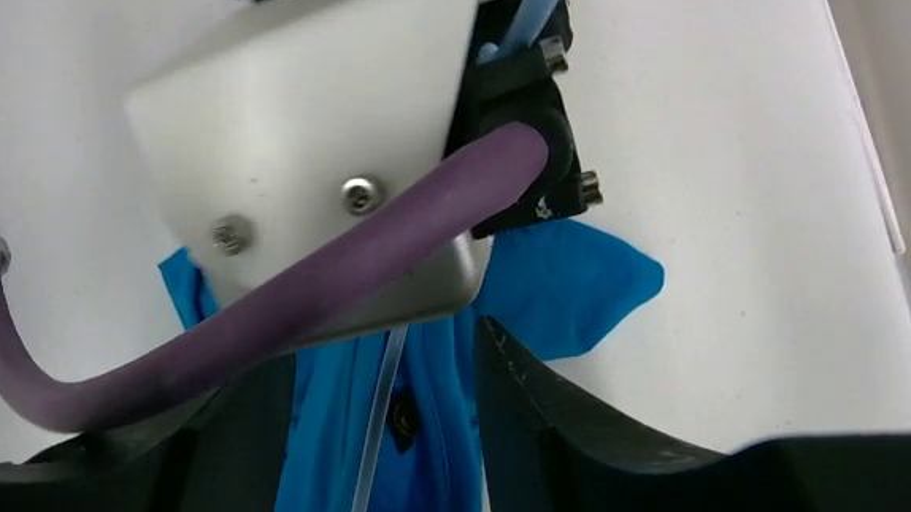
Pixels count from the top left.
The along-axis distance from the fingertips to the hanging shirt near (562, 287) works out to 174 mm.
Measured left/right from the fingertips, the hanging shirt near (562, 287) sits 112 mm to the right.
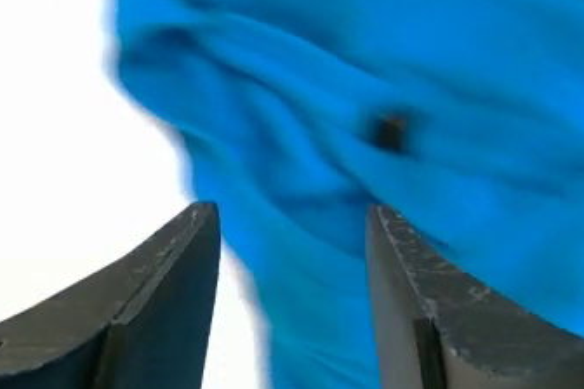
The along-axis distance from the fingertips to the shirt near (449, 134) works out to 77 mm.
Measured left/right from the fingertips, the shirt sits 55 mm to the right.
